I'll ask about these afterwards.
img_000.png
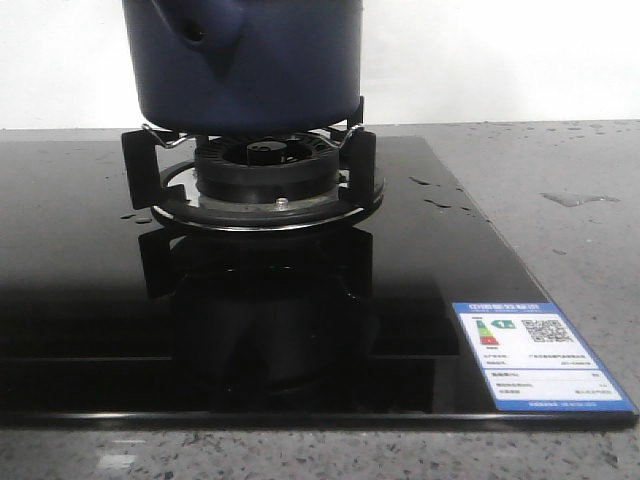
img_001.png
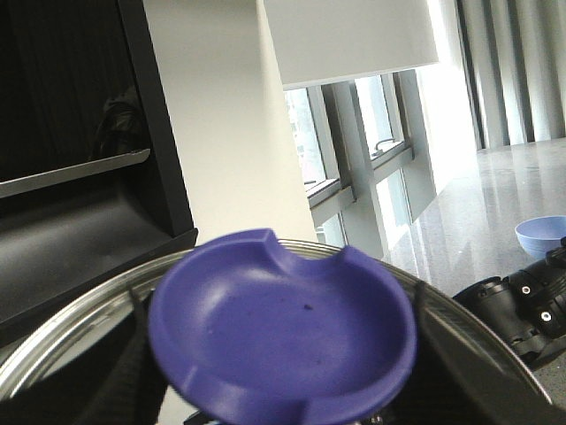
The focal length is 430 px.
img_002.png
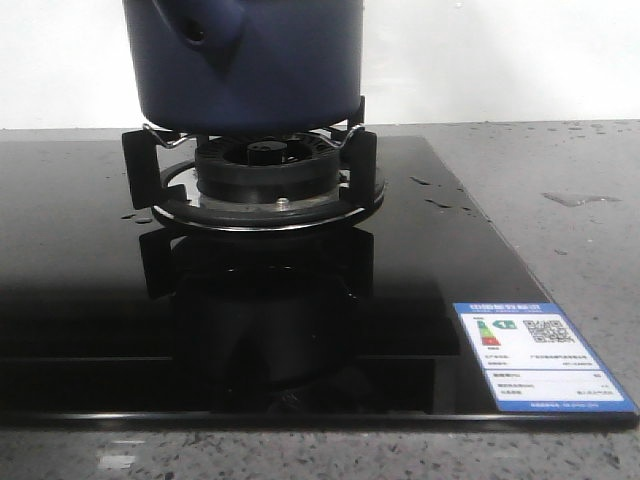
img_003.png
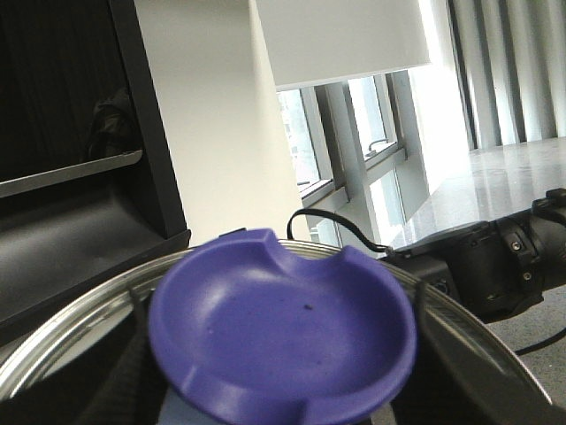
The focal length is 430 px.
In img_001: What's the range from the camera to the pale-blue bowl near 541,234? 95.1 cm
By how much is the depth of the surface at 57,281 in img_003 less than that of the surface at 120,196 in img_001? 9.7 cm
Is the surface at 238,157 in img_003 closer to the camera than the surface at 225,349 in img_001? no
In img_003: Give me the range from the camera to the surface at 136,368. 9.9 cm
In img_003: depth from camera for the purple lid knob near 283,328 10.5 cm
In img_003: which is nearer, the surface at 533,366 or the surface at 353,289 the surface at 353,289
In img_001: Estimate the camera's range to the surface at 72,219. 44.7 cm
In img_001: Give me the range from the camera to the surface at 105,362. 8.3 cm
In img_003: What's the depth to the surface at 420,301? 10.6 cm
